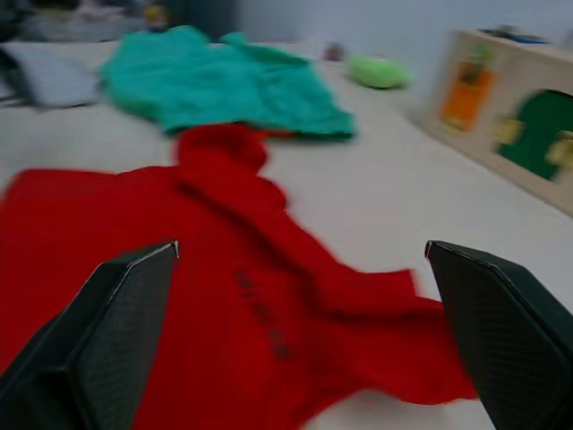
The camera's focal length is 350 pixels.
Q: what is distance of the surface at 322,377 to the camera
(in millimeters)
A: Seen from the camera, the surface at 322,377 lies at a depth of 173 millimeters.
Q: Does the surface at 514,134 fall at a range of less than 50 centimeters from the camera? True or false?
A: True
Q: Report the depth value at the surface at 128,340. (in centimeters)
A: From the lens, the surface at 128,340 is about 6.9 centimeters away.
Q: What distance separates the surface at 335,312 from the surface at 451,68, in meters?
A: Measured in 3D, the distance from the surface at 335,312 to the surface at 451,68 is 0.369 meters.
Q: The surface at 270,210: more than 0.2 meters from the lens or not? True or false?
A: True
